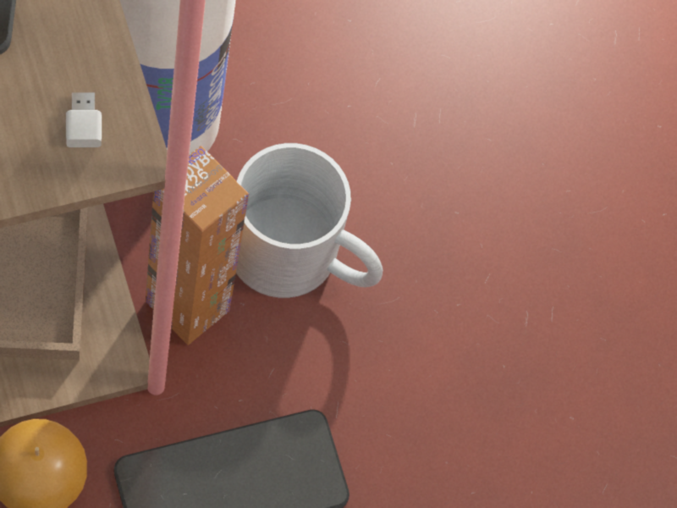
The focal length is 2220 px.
[request] So how far away from us is the mug near (298, 213) in this picture? Measure in feet.
[reply] Approximately 5.1 feet
[request] camera to the phone near (240, 468) distance pls
Measure in feet.
[reply] Approximately 4.8 feet
[request] Give the depth of the box near (201, 245) relative to the camera. Measure in feet.
[reply] Approximately 4.4 feet
[request] i need the depth for the plug near (83, 122)
Measure in feet.
[reply] Approximately 3.9 feet
[request] Give an estimate of the distance between the plug near (83, 122) and the box near (201, 245). Measure in feet.
[reply] Approximately 0.6 feet
[request] What's the distance from my viewpoint to the surface at (173, 12)? Measure in feet.
[reply] Approximately 4.4 feet
[request] Is the surface at (415, 300) out past 2.5 feet from the camera? True or false?
[reply] True
[request] Camera-to-surface at (466, 196) range? Measure in feet.
[reply] Approximately 5.2 feet
